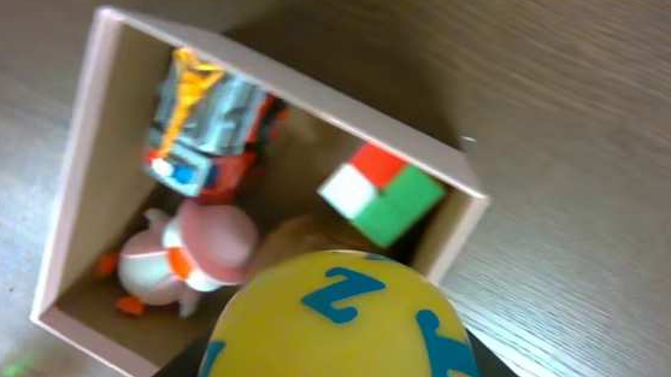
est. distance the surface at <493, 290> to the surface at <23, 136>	39.1 centimetres
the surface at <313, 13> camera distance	25.1 centimetres
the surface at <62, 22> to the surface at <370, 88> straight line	23.9 centimetres
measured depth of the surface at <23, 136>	32.4 centimetres
